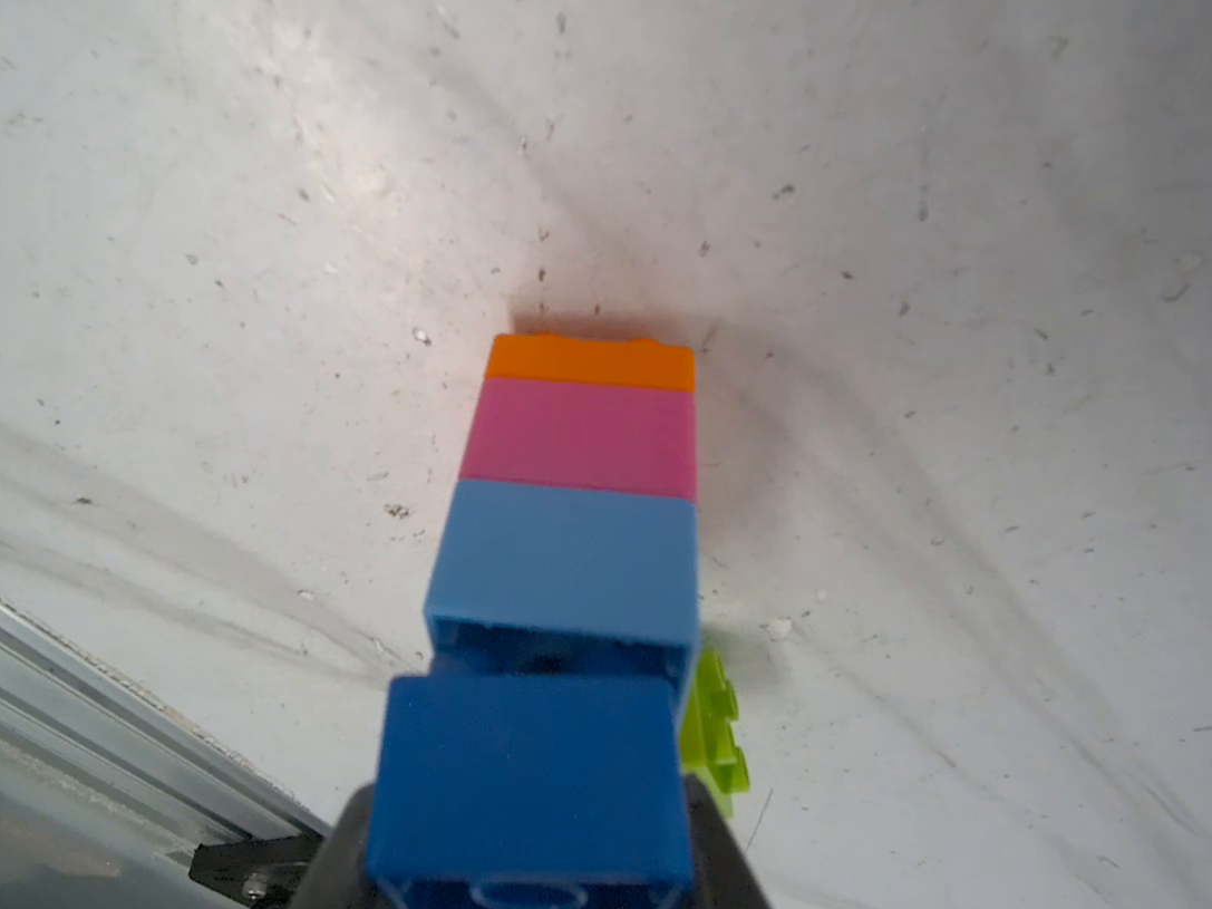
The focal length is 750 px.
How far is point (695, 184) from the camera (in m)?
0.099
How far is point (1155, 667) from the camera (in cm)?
17.6
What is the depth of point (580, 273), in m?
0.110
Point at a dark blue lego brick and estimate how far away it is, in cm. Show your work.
Pixel: (525, 840)
Edges: (372, 811), (684, 816)
Size in pixels = sqrt((684 - 372)^2 + (816 - 811)^2) = 312 px
True size ≈ 3.0 cm
Depth = focal length * true size / size in pixels = 750 * 3.0 / 312 = 7.2 cm
